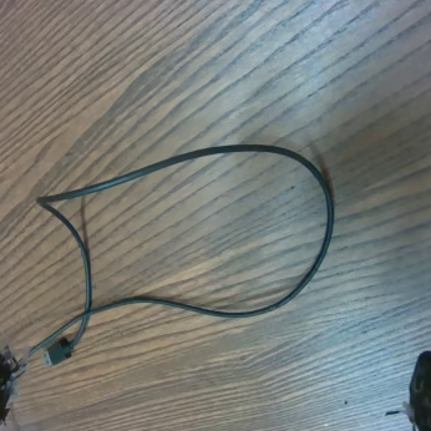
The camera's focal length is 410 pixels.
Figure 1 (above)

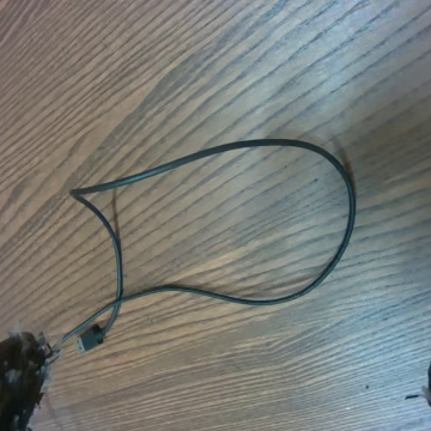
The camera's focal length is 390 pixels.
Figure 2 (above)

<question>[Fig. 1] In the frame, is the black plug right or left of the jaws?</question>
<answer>left</answer>
